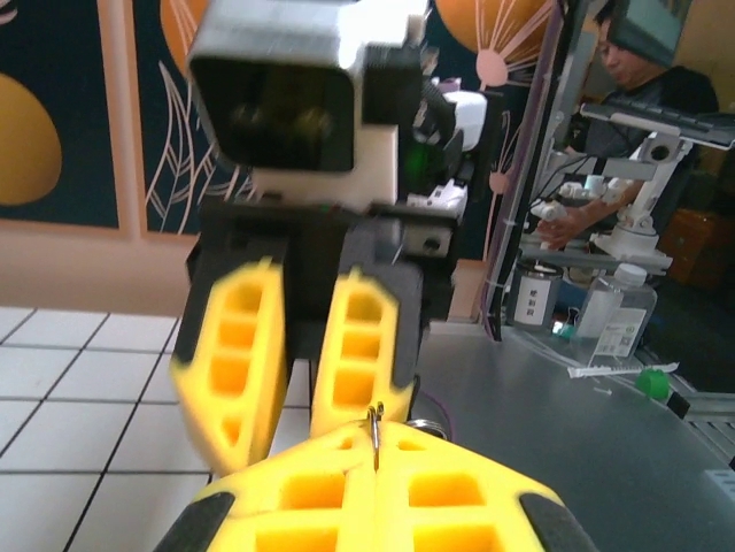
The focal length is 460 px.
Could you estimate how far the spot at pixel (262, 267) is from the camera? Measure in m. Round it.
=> That's 0.14 m.
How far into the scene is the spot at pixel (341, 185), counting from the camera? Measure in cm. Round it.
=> 16 cm or so.
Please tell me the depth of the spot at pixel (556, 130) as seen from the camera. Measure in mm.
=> Estimated at 672 mm.
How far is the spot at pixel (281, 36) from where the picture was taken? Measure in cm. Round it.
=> It's roughly 10 cm from the lens.
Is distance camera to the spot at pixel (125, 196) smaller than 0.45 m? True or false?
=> False.
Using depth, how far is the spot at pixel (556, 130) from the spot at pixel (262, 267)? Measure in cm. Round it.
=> The distance is about 66 cm.
